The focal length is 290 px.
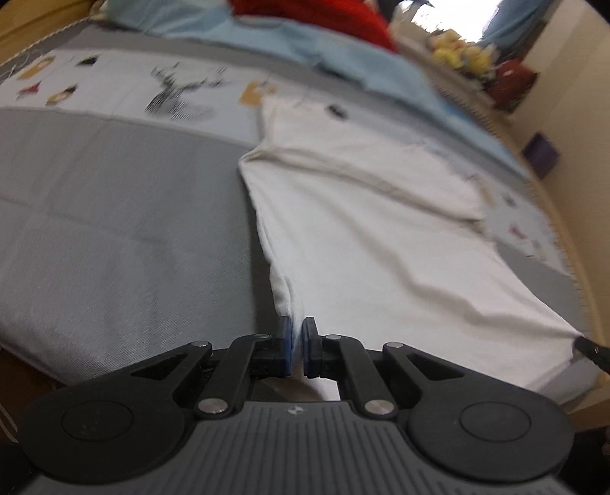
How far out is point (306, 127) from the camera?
44.7 centimetres

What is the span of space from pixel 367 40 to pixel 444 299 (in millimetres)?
801

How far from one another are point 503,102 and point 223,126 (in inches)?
63.76

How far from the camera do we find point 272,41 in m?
0.661

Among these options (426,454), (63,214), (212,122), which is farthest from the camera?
(212,122)

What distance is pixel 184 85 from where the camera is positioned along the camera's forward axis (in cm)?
44.1

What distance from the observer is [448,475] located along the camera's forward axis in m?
0.036

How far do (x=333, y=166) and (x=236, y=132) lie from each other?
0.158 metres

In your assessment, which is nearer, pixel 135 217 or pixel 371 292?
pixel 135 217

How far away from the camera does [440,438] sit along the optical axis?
46 millimetres

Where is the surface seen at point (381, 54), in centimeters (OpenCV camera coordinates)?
(25.6, -62.1, 68.2)

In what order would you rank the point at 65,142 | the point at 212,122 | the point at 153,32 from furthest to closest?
the point at 153,32, the point at 212,122, the point at 65,142

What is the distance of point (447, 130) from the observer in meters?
0.789

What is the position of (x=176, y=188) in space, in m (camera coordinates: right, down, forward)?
(-0.145, -0.081, 0.309)

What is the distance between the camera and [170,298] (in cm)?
23.9

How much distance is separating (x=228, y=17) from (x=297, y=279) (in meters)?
0.866

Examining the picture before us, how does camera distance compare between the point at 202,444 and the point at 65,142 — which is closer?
the point at 202,444

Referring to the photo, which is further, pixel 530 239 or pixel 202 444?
pixel 530 239

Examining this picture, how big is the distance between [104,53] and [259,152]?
574mm

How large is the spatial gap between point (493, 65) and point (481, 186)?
1.267 m

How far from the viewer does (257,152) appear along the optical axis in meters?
0.374

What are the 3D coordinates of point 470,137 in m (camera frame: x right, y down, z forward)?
(0.616, -0.425, 0.816)

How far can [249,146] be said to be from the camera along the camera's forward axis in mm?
393
